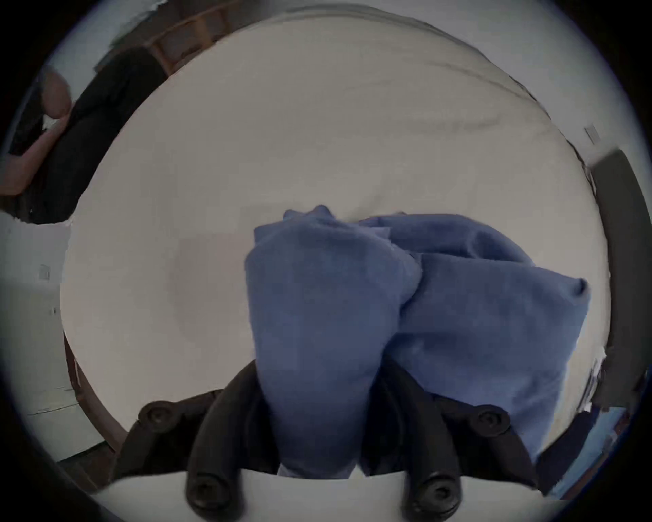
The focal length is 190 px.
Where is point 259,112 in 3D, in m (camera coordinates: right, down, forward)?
(-0.069, -0.155, 0.154)

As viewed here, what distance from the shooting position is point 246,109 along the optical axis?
0.500ft

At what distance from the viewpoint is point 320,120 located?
0.157m

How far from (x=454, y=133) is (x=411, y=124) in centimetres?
6.3

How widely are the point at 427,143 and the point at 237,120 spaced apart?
0.201 meters

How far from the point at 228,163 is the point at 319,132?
91 mm

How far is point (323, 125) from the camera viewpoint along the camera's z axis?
0.157m

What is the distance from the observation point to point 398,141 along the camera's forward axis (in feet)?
0.527

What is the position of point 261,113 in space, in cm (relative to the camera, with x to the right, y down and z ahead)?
(-6.6, -15.4, 15.4)

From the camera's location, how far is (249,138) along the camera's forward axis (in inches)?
6.02

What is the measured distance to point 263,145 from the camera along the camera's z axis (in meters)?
0.154

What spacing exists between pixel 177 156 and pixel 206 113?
0.202ft

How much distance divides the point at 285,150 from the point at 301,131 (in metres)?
0.026

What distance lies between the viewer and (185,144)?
14.7 cm

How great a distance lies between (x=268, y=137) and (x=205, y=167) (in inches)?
2.67

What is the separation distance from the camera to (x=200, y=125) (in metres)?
0.148

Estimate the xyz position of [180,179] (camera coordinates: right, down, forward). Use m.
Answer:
(-0.146, -0.082, 0.147)

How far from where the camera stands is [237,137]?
0.152 metres
